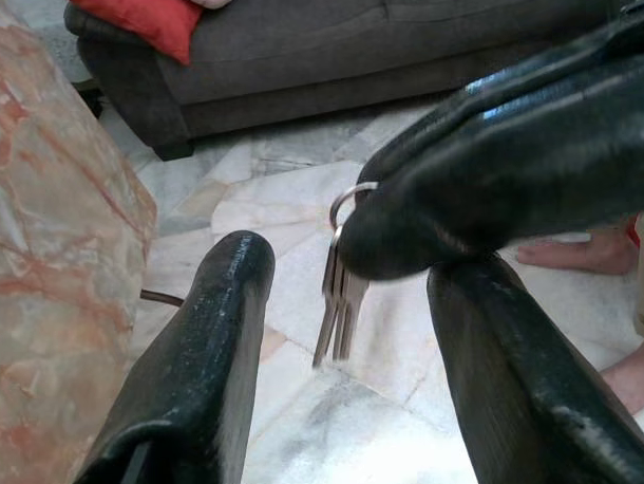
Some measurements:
[request] Measured from the camera, is the spot at (498, 220) farther than the keys at pixel (340, 298)? Reply YES or NO.
[reply] NO.
[request] What depth does the camera see the spot at (470, 311) at? No need to be exact.
[reply] 3 inches.
[request] Compute the depth of the spot at (546, 224) in camera coordinates. No need to be exact.
[reply] 3 inches.
[request] The keys at pixel (340, 298) is how far from the spot at (90, 293)? No need to be exact.
[reply] 28 inches.
[request] which one closer to camera, the spot at (157, 347) or the spot at (90, 293)?
[reply] The spot at (157, 347).
[request] Given 20 inches, is the spot at (379, 471) nearer the camera than that? Reply YES or NO.
[reply] NO.
[request] How far does the spot at (365, 395) lie from the point of view of this shot? No need to be exact.
[reply] 33 inches.
[request] Give the 3D distance separating the spot at (379, 471) and the spot at (546, 224). No need to be exact.
[reply] 31 inches.
